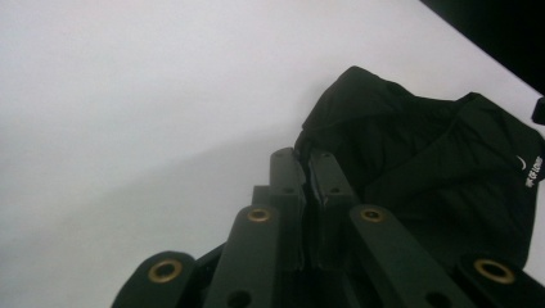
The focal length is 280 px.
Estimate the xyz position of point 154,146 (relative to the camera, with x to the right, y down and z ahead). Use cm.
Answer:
(-7.3, -0.4, 17.2)

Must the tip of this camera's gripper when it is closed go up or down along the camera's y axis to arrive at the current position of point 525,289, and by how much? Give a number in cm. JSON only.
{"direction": "down", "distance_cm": 1.8}

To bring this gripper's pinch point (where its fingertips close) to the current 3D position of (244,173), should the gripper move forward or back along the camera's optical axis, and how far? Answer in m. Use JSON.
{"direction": "forward", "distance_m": 0.067}

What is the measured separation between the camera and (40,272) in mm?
120

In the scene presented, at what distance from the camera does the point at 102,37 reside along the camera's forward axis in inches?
8.25

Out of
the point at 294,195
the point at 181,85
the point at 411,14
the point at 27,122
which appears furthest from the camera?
the point at 411,14

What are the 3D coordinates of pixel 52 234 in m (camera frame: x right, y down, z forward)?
(-0.103, 0.038, 0.130)

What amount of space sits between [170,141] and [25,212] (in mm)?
78

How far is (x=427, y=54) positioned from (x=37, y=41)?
0.417m

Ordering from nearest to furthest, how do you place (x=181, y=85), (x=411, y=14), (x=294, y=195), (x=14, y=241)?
1. (x=294, y=195)
2. (x=14, y=241)
3. (x=181, y=85)
4. (x=411, y=14)

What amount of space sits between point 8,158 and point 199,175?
3.78 inches

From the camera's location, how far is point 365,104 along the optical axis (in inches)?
8.65

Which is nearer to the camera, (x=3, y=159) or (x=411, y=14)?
(x=3, y=159)

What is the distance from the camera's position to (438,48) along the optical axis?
0.399 m

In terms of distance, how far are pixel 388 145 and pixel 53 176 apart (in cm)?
21.1

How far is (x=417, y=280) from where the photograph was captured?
0.051 metres

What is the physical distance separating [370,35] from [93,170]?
34.3 cm

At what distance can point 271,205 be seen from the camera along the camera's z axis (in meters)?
0.081

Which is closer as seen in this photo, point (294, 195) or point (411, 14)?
point (294, 195)

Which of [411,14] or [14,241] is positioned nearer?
[14,241]

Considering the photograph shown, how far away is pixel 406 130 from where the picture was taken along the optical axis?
215 millimetres

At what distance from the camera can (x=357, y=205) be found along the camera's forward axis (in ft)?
0.252

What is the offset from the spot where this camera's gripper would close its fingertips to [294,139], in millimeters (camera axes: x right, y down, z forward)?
(7, -19, 99)

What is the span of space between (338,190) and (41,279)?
13.2 centimetres

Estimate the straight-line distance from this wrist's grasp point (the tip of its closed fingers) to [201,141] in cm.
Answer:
9.2

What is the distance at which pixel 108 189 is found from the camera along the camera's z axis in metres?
0.149

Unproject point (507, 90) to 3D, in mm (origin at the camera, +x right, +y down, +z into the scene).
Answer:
(328, -89, 387)
